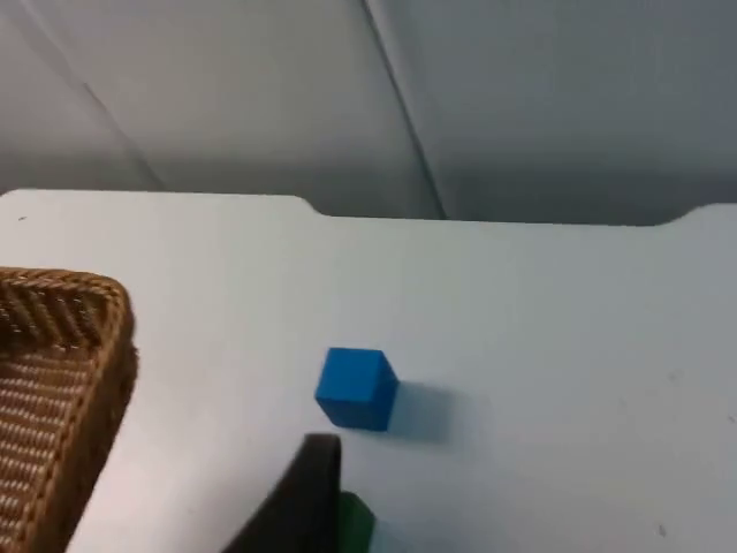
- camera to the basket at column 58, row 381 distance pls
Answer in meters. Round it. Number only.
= 0.52
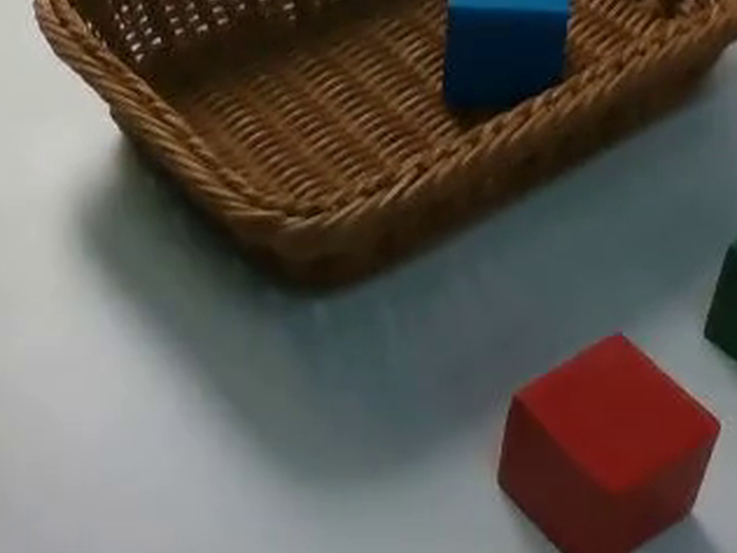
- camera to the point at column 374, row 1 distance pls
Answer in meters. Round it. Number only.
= 0.69
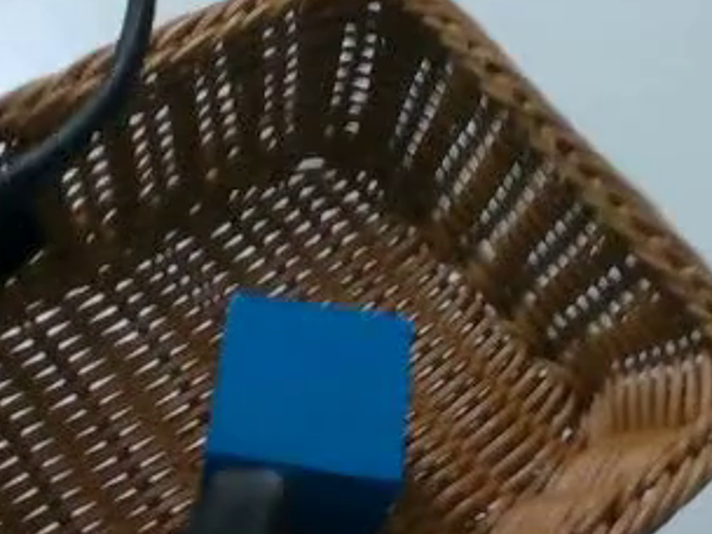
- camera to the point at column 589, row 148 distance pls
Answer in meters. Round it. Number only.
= 0.45
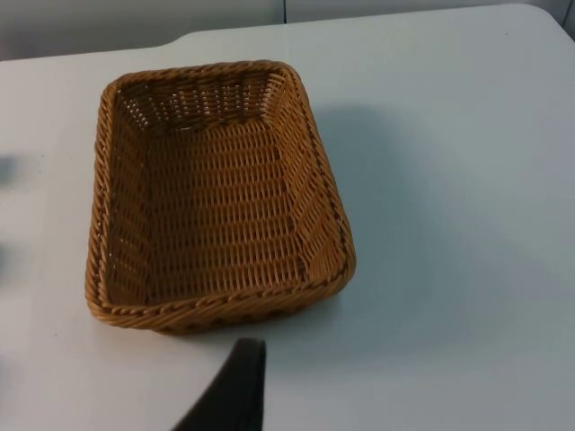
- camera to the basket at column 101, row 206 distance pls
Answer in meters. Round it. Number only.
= 0.44
